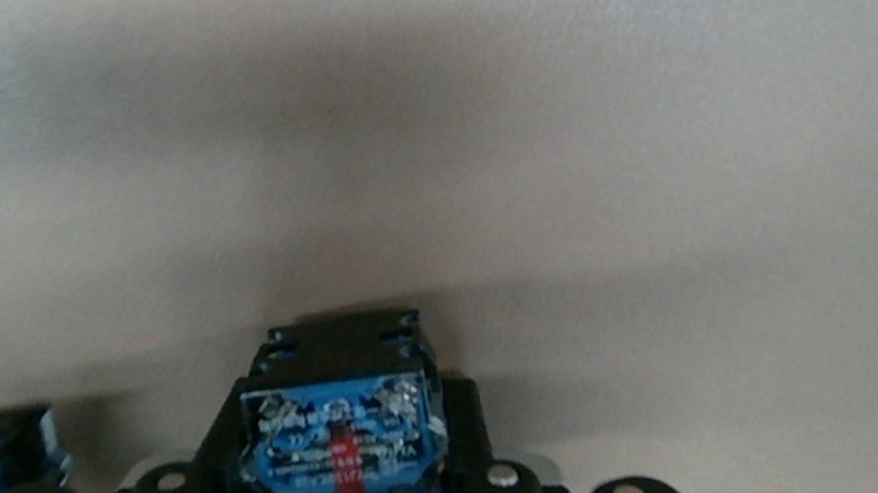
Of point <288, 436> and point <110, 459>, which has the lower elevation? point <110, 459>
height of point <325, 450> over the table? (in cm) approximately 3.3cm
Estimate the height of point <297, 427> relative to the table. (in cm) approximately 3.3cm
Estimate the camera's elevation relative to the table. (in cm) approximately 14.6cm
